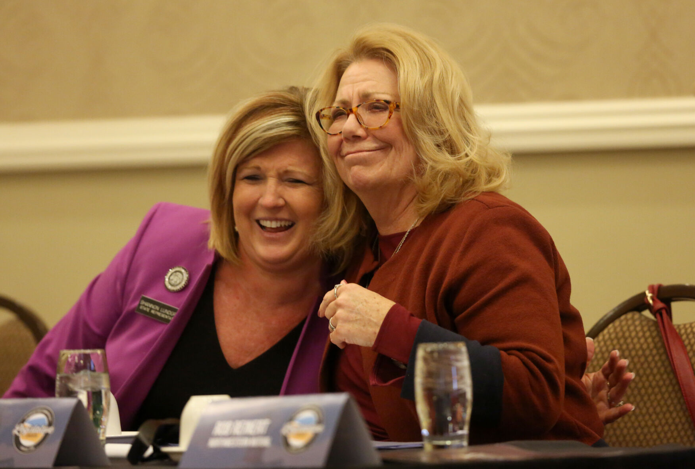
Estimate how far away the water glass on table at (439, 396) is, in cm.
344.8
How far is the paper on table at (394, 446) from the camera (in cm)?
362.8
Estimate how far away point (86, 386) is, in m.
3.677
